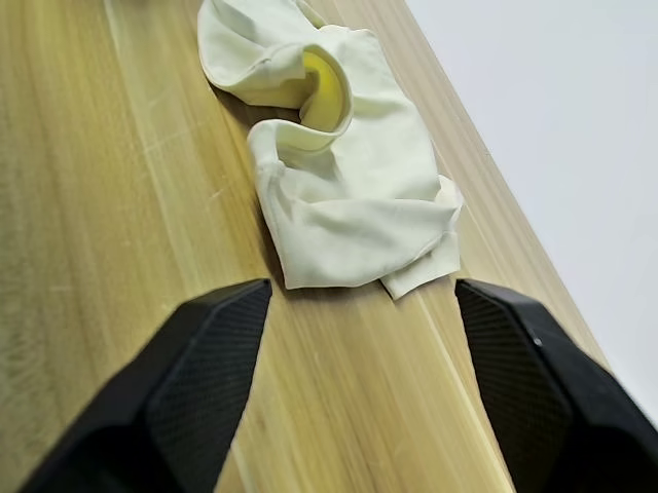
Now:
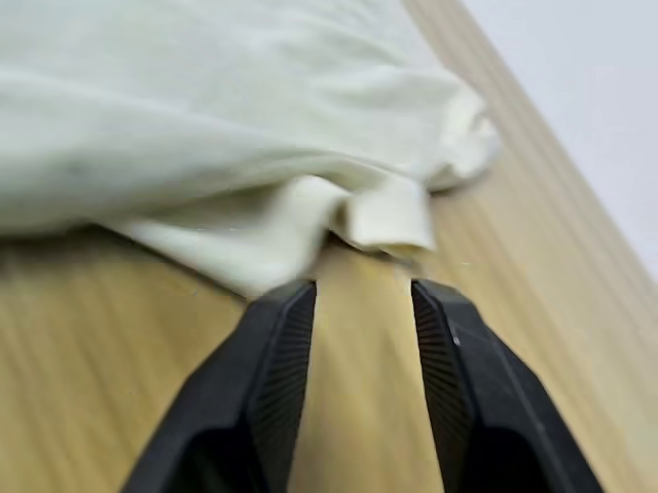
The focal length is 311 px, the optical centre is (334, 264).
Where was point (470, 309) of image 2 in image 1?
on the gripper
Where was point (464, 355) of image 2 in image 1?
on the gripper
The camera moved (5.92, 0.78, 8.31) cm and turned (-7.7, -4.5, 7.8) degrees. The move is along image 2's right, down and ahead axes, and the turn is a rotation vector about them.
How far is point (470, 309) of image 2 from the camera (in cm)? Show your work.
Same point in image 1: it moves with the camera, so can't triangulate
Depth ≈ 7.1 cm
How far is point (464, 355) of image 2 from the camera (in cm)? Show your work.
Same point in image 1: it moves with the camera, so can't triangulate
Depth ≈ 6.1 cm
